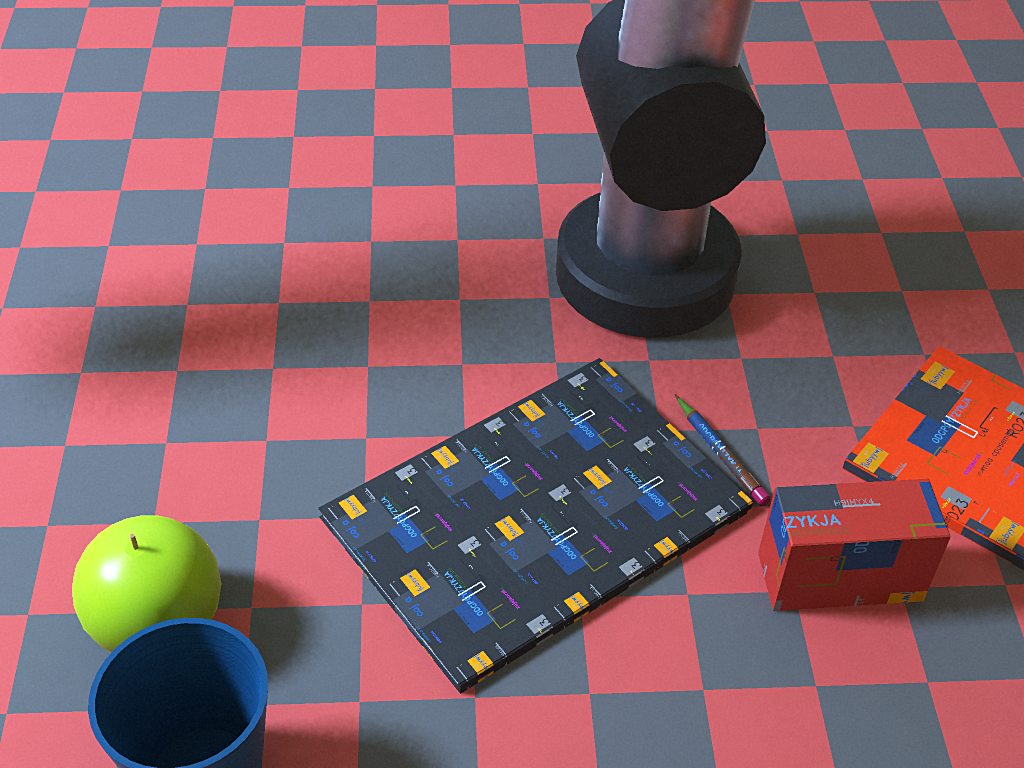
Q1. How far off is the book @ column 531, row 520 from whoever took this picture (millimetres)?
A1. 787 mm

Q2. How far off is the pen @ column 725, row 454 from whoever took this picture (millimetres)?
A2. 826 mm

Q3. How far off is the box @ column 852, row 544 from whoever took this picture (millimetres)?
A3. 720 mm

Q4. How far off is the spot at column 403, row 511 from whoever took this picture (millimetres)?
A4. 790 mm

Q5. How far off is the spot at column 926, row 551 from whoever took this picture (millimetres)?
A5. 730 mm

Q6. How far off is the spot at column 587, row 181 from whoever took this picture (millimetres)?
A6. 1010 mm

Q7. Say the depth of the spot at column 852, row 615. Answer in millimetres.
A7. 760 mm

